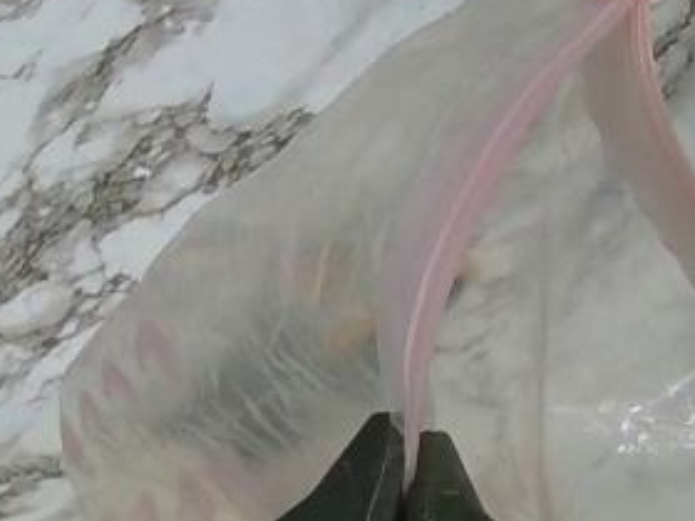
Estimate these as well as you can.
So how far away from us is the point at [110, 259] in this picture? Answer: Close to 18.5 inches.
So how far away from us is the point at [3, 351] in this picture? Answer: Close to 18.0 inches.
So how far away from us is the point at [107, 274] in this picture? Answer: Close to 18.4 inches.
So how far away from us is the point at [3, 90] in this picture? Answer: Close to 20.2 inches.
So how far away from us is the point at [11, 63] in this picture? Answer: Close to 20.4 inches.
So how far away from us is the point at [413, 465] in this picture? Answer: Close to 4.8 inches.
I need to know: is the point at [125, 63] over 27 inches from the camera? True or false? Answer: False
